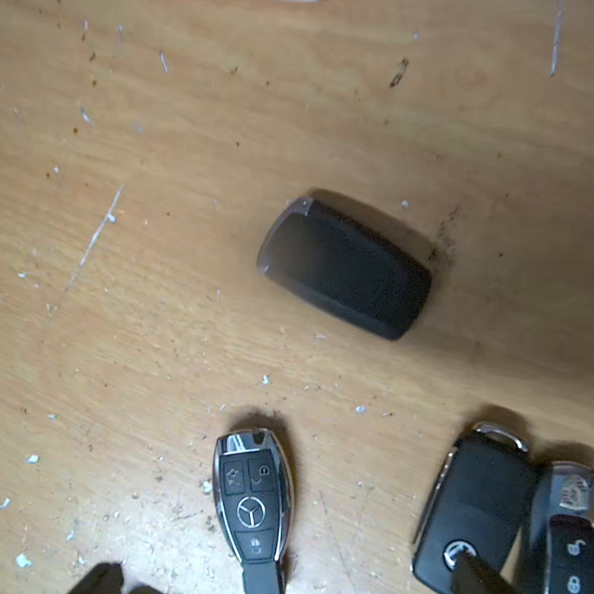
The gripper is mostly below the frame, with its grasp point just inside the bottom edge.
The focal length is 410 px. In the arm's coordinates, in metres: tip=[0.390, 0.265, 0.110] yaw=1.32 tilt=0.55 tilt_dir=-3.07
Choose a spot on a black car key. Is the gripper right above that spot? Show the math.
Black car key: at (481, 498)
Where the gripper would land: (321, 475)
Error right in the image ≈ 0.065 m
Error up in the image ≈ 0.000 m
Image right, in the arm's axes = (cos(yaw), sin(yaw)) = (cos(1.32), sin(1.32)) = (0.248, 0.969)
Image up, in the arm's axes = (-sin(yaw), cos(yaw)) = (-0.969, 0.248)
Move = error right × image right + error up × image up = 0.065 × (0.248, 0.969) + 0.000 × (-0.969, 0.248) = (0.016, 0.063) m
Target = tip + move = (0.390, 0.265) + (0.016, 0.063) = (0.406, 0.328) m
Length of the move = √(0.016² + 0.063²) = 0.065 m
Lined up (within 0.02 m)? 0.065 ≥ 0.02, so no
